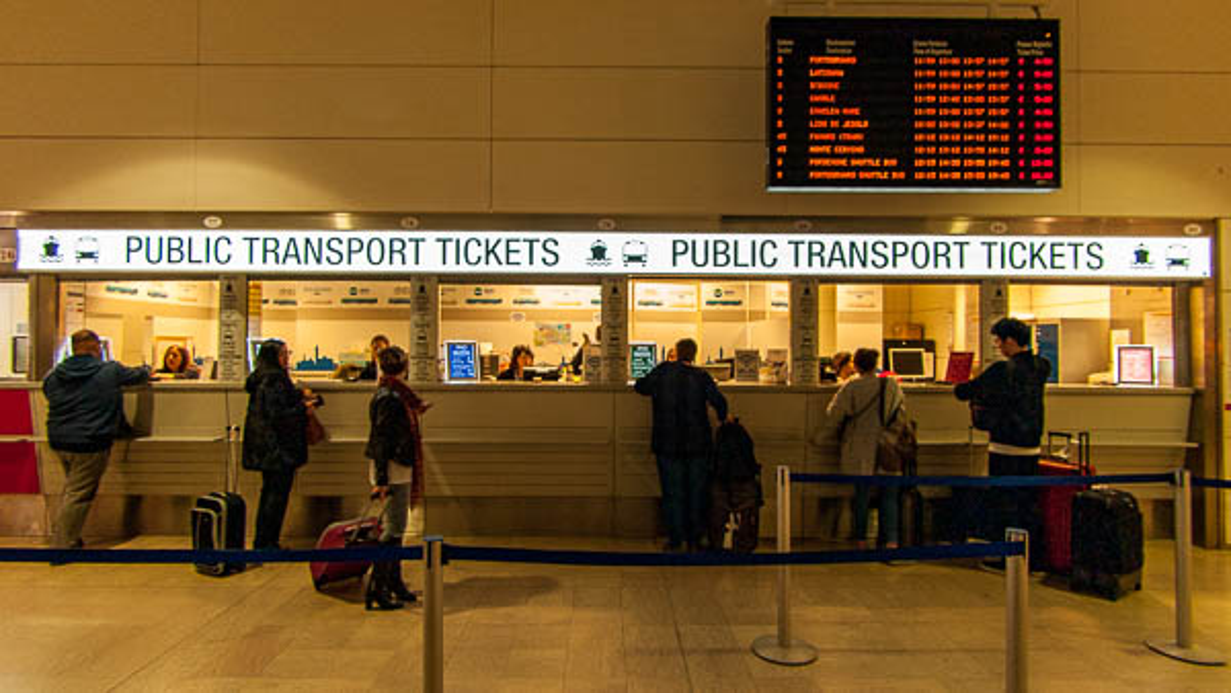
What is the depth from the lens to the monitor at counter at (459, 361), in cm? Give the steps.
Edges: (461, 340), (461, 381)
Physical size across the line of sight ~ 35.7 cm
Apparent size = 381 - 340 = 41 px
Focal length ~ 740 px
Distance = focal length * physical size / apparent size = 740 * 35.7 / 41 = 644.3 cm
